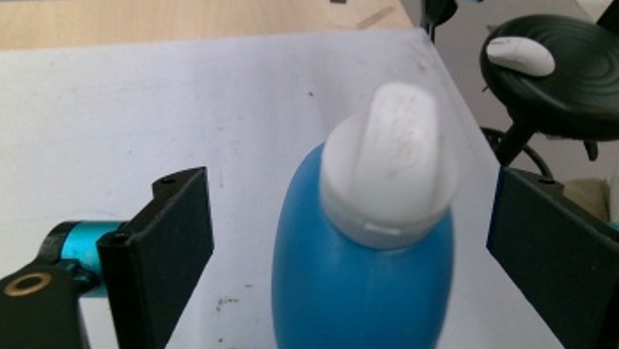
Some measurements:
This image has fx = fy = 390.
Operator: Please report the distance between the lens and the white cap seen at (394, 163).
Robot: 8.1 cm
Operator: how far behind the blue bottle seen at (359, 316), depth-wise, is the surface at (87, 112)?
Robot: 24.7 cm
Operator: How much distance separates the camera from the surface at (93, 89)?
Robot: 35.5 cm
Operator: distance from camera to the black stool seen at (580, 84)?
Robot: 63.6 cm
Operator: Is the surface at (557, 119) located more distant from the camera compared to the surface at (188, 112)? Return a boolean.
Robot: true
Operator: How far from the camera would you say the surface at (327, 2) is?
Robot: 48.7 cm
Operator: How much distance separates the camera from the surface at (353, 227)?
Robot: 8.6 cm
